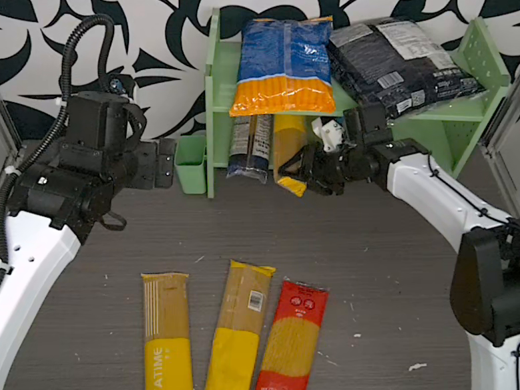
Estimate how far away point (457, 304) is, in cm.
61.1
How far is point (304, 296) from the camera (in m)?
0.944
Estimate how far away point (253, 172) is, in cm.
98.2
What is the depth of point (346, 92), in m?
0.922
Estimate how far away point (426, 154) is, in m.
0.718
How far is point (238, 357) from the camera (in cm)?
87.3
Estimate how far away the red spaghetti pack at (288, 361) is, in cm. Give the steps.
Endpoints: (263, 355), (313, 367)
True span ≈ 8.8 cm
Span in pixels = √((313 - 263)² + (367 - 355)²) = 51 px
Focal length ≈ 510 px
Distance from the camera = focal length · true span / span in pixels = 510 · 8.8 / 51 = 88.0 cm
